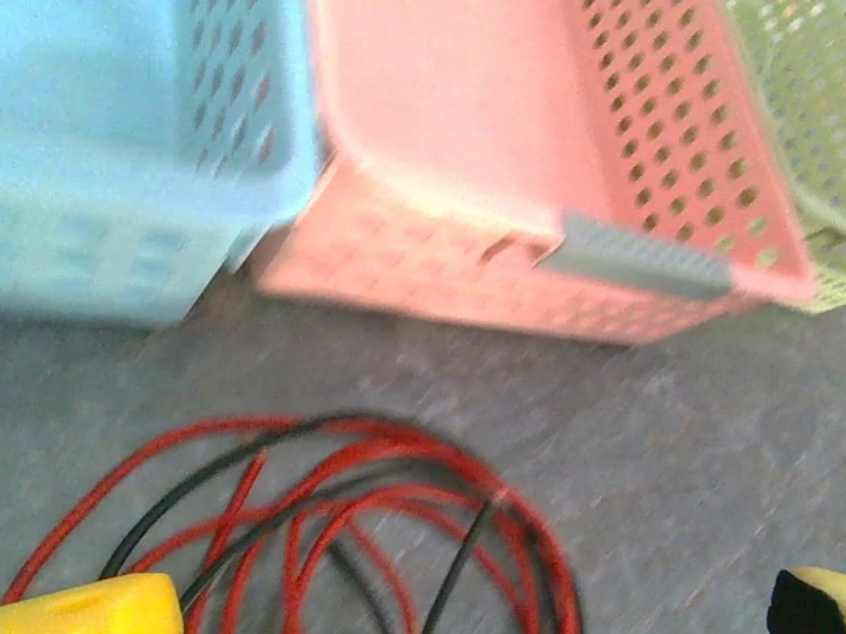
Q: What direction should the gripper shift laterally to get farther from the blue basket at column 147, row 139?
A: Right.
Q: To get the blue basket at column 147, row 139 over to the grey strip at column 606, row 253, would it have to go right or left in the image?
A: Right.
Q: When the grey strip is moved over to the pink basket at column 561, row 172, does it end up farther from the camera or closer to it?
A: Farther.
Q: To line up with the gripper, should the pink basket at column 561, row 172 travel right or left across the picture?
A: Left.
